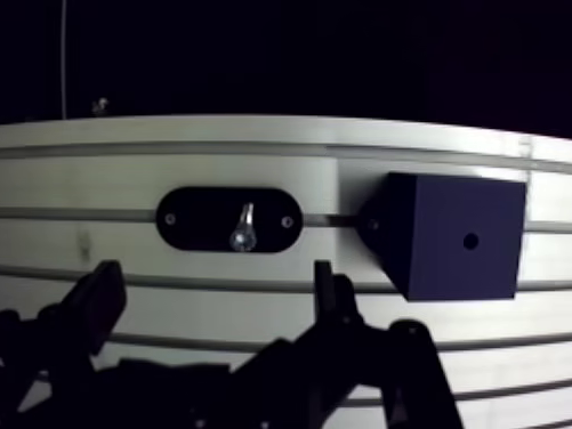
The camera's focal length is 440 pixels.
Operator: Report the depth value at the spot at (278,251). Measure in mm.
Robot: 305
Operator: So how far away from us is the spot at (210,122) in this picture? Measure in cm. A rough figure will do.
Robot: 31
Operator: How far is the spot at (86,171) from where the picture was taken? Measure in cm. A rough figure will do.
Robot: 31
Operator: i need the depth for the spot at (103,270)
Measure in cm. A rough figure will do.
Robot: 15
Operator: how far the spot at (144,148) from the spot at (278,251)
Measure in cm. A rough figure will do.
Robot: 13
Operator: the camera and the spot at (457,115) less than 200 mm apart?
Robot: No.
